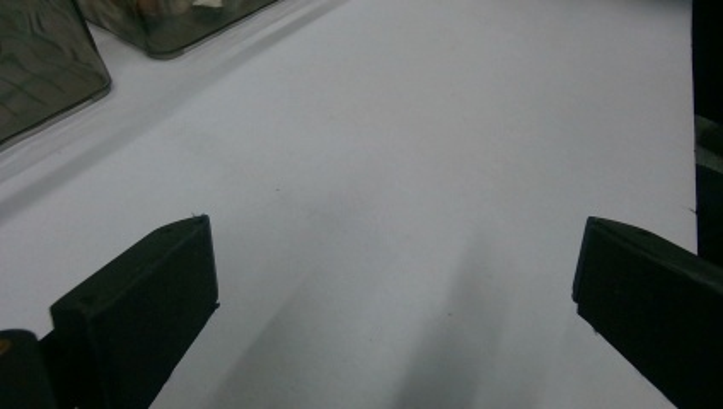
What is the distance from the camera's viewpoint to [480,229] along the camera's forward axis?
0.502 ft

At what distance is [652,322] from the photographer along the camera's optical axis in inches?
2.52

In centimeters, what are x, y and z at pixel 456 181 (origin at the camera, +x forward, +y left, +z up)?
(16.7, -4.4, 1.0)

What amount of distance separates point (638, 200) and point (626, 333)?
14.0cm

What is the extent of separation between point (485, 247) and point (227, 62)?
0.16 metres

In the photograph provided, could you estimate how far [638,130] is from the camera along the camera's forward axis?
0.21m

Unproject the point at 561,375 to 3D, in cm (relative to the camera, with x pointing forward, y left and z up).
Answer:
(12.1, -6.7, -5.7)

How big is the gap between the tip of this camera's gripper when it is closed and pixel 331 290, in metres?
0.04

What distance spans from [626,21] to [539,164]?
0.736 ft

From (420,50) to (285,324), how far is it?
186mm

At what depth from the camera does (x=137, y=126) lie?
162 mm

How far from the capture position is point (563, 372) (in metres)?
0.12

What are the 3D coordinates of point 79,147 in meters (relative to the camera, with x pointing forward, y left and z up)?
(0.151, 0.116, 0.023)

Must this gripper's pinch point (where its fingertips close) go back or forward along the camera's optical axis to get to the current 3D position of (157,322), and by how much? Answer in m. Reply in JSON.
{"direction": "back", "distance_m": 0.045}

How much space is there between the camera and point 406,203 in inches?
6.13

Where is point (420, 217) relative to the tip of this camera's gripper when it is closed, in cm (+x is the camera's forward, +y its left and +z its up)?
(4.0, -1.4, 0.1)

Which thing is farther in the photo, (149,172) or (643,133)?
(643,133)

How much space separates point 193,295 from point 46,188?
0.10m

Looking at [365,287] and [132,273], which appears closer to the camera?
[132,273]

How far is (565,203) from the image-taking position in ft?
0.55

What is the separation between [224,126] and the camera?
16.8 centimetres

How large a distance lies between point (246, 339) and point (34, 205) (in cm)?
9.4

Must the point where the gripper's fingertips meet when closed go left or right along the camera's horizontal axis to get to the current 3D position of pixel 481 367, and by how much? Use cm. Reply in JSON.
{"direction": "right", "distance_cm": 2.9}

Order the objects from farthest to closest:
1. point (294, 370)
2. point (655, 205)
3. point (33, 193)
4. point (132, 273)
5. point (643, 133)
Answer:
1. point (643, 133)
2. point (655, 205)
3. point (33, 193)
4. point (294, 370)
5. point (132, 273)

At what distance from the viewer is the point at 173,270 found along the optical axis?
72 millimetres

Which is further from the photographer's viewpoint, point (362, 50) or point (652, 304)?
point (362, 50)

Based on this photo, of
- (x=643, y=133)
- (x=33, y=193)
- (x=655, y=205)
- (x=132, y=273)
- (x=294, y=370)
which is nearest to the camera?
(x=132, y=273)
